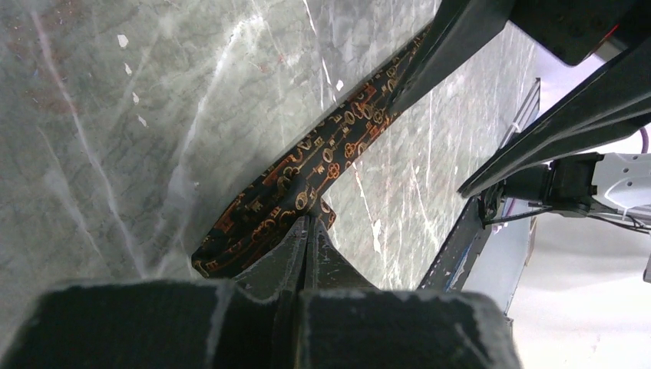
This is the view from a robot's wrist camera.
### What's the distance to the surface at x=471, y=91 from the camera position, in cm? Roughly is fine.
40

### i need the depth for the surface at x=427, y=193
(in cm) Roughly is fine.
35

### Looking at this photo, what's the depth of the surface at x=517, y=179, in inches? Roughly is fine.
20

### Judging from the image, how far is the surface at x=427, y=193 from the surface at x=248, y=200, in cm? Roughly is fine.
24

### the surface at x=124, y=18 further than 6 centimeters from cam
yep

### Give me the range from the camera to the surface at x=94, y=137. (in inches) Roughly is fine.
5

